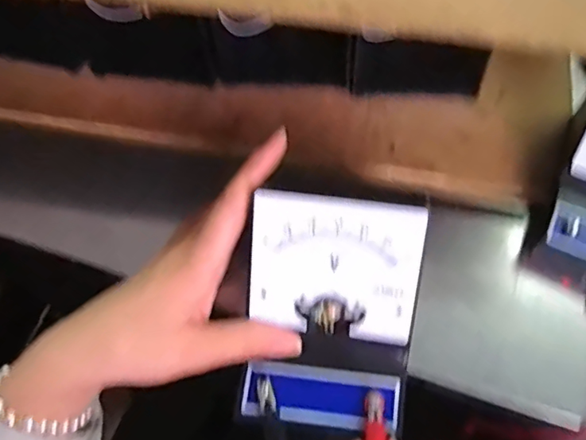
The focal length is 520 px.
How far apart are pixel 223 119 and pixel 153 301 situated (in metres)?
0.165

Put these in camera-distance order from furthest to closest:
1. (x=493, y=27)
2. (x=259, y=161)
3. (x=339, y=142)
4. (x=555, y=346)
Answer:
(x=339, y=142) > (x=555, y=346) > (x=259, y=161) > (x=493, y=27)

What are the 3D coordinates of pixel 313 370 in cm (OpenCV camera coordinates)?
(1.3, 8.7, 31.3)

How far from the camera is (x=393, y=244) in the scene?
27.6 centimetres

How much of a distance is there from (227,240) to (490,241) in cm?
18.6

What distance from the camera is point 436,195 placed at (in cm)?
36.8

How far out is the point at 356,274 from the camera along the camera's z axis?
289mm

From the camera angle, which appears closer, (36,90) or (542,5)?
(542,5)

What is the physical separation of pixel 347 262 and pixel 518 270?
0.139 metres

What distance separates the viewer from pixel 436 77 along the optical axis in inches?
15.41

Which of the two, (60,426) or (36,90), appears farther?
(36,90)

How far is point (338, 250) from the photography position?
284 mm

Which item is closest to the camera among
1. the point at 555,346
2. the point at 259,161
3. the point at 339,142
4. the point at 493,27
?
the point at 493,27

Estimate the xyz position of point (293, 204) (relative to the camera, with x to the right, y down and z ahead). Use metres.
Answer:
(0.001, -0.009, 0.278)

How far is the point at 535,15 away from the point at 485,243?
16.3 centimetres

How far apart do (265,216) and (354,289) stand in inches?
2.52

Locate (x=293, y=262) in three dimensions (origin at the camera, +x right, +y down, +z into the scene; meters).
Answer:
(0.001, 0.023, 0.291)

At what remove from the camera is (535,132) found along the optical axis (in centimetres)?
38.3

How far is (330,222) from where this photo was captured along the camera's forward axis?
0.278 meters

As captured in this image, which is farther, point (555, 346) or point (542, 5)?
point (555, 346)

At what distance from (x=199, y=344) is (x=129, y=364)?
0.118 feet

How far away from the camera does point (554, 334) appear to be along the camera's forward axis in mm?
329

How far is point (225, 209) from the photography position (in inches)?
11.48
